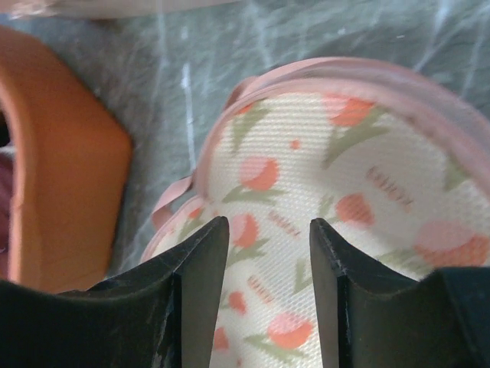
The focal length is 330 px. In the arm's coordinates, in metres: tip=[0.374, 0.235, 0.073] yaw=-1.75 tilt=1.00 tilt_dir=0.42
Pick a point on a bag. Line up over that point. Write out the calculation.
Bag: pixel (346, 143)
Where the gripper would land: (343, 205)
Offset right in the image ~ 0.019 m
Offset up in the image ~ 0.036 m
Image right, in the arm's axes = (cos(yaw), sin(yaw)) = (cos(-1.75), sin(-1.75)) = (-0.178, -0.984)
Image up, in the arm's axes = (-sin(yaw), cos(yaw)) = (0.984, -0.178)
Move = offset right * image right + offset up * image up = 0.019 * (-0.178, -0.984) + 0.036 * (0.984, -0.178) = (0.032, -0.025) m
Target = tip + move = (0.374, 0.235) + (0.032, -0.025) = (0.406, 0.210) m
Length of the move = sqrt(0.032**2 + (-0.025)**2) = 0.041 m
Already lined up (within 0.02 m)? 0.041 >= 0.02, so no
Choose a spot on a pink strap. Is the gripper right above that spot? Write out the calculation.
Pink strap: pixel (161, 214)
Where the gripper would land: (343, 205)
Offset right in the image ~ -0.161 m
Offset up in the image ~ -0.022 m
Image right, in the arm's axes = (cos(yaw), sin(yaw)) = (cos(-1.75), sin(-1.75)) = (-0.178, -0.984)
Image up, in the arm's axes = (-sin(yaw), cos(yaw)) = (0.984, -0.178)
Move = offset right * image right + offset up * image up = -0.161 * (-0.178, -0.984) + (-0.022) * (0.984, -0.178) = (0.007, 0.162) m
Target = tip + move = (0.374, 0.235) + (0.007, 0.162) = (0.381, 0.397) m
Length of the move = sqrt(0.007**2 + 0.162**2) = 0.162 m
Lined up (within 0.02 m)? 0.162 >= 0.02, so no
